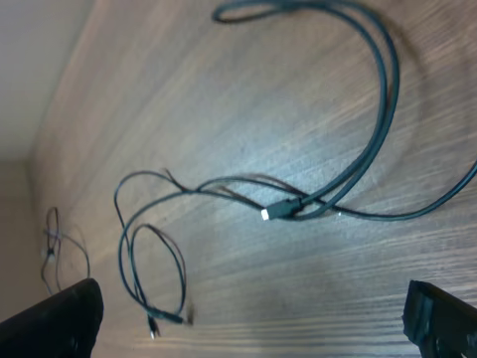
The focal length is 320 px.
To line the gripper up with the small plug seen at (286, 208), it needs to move 0.9 inches to the right.
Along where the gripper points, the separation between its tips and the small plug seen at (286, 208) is 6.0 inches.
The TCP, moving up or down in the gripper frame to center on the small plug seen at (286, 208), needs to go 2.3 inches down.
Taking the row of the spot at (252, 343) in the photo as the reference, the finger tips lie above it.
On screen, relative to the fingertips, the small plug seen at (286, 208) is higher.
